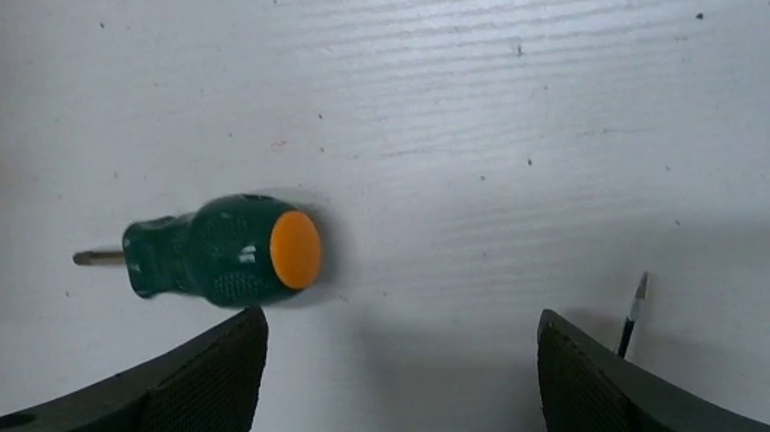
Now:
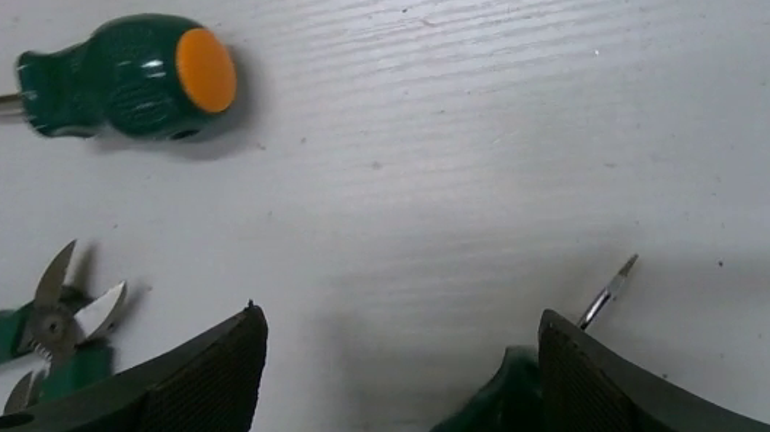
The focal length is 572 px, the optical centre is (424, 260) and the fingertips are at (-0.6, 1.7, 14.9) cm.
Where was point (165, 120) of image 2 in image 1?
[255, 293]
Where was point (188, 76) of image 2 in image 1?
[279, 260]
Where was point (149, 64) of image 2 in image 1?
[245, 249]
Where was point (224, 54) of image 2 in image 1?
[312, 230]
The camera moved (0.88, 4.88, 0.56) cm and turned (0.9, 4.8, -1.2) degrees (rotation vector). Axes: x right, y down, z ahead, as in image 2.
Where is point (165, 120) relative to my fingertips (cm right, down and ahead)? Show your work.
In image 1: (255, 293)
Lens distortion: small
With the camera's turn undone = (255, 293) rotated by (-0.9, -4.8, 1.2) degrees = (200, 299)
Parallax in y = 299 - 120 = 179 px
Pixels from centre = 299 - 260 = 39 px
Depth = (focal length * move down - pixels from centre * move ahead) / parallax = (572 * 4.88 - 39 * 0.56) / 179 = (2791.36 - 21.84) / 179 = 2769.52 / 179 = 15.5 cm
Right of the camera = (x - centre x) * depth / focal length = (165 - 424) * 15.5 / 572 = -7.0 cm
Down from the camera = (y - centre y) * depth / focal length = (120 - 260) * 15.5 / 572 = -3.8 cm
From the fingertips = (right, down, depth) - fingertips = (-7.0, -3.8, 15.5) - (-0.6, 1.7, 14.9) = (-6.4, -5.5, 0.6) cm
Would closing now pinch that exact spot? no
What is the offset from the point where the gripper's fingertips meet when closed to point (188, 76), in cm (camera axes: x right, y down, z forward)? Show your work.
In image 1: (279, 260)
Lens distortion: small
With the camera's turn undone = (279, 260) rotated by (-0.9, -4.8, 1.2) degrees = (227, 265)
Parallax in y = 265 - 76 = 189 px
Pixels from centre = 265 - 260 = 5 px
Depth = (focal length * move down - pixels from centre * move ahead) / parallax = (572 * 4.88 - 5 * 0.56) / 189 = (2791.36 - 2.8) / 189 = 2788.56 / 189 = 14.8 cm
Right of the camera = (x - centre x) * depth / focal length = (188 - 424) * 14.8 / 572 = -6.1 cm
Down from the camera = (y - centre y) * depth / focal length = (76 - 260) * 14.8 / 572 = -4.8 cm
From the fingertips = (right, down, depth) - fingertips = (-6.1, -4.8, 14.8) - (-0.6, 1.7, 14.9) = (-5.5, -6.5, -0.1) cm
Would closing now pinch that exact spot? no
